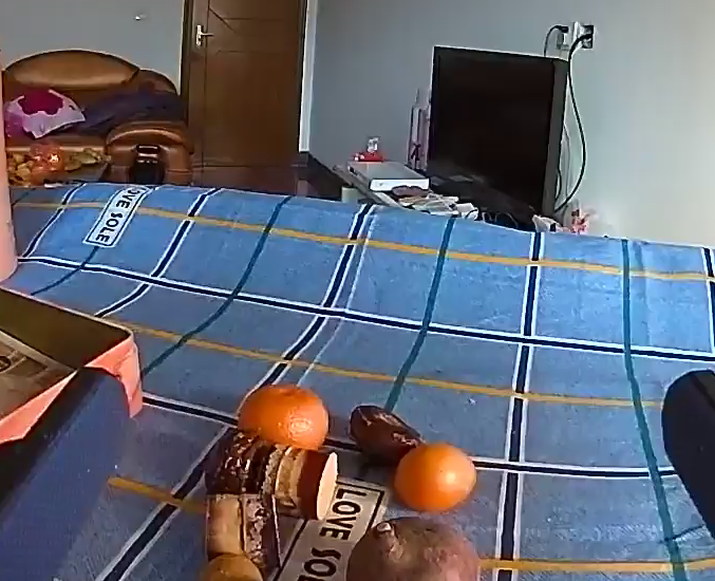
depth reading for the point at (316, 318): 49.7 centimeters.
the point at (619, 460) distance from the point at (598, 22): 162.2 centimeters.
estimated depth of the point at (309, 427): 32.6 centimeters.
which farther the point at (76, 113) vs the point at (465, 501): The point at (76, 113).
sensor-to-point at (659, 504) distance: 29.2 centimeters.
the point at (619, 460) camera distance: 33.5 centimeters.
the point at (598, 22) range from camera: 161.9 centimeters.
